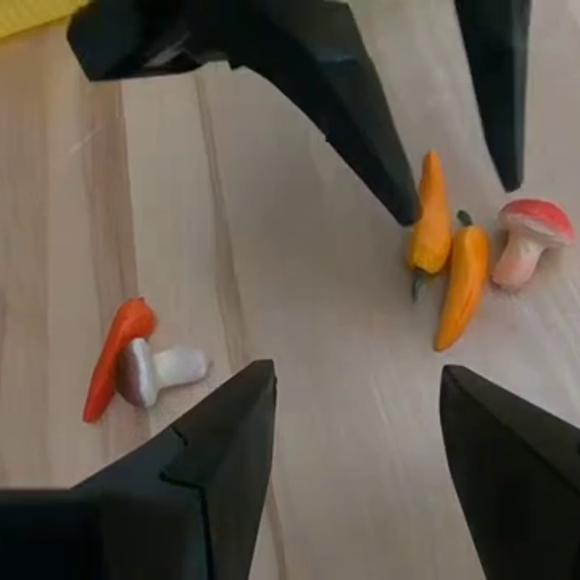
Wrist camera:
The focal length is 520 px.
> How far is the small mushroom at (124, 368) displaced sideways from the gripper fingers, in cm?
left 9.0cm
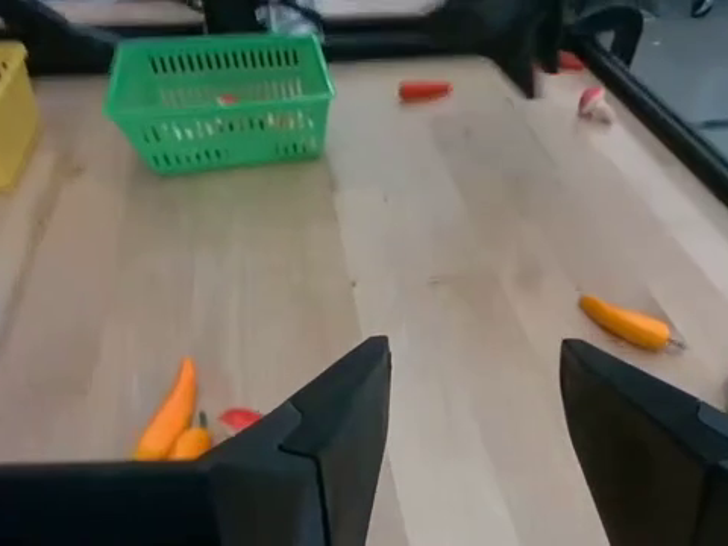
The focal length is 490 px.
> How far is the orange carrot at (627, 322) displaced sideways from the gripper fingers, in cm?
right 10.3cm
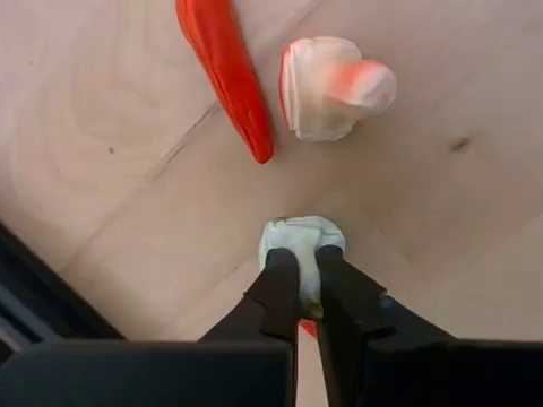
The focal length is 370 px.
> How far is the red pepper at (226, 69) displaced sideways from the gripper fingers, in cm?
left 2.3cm
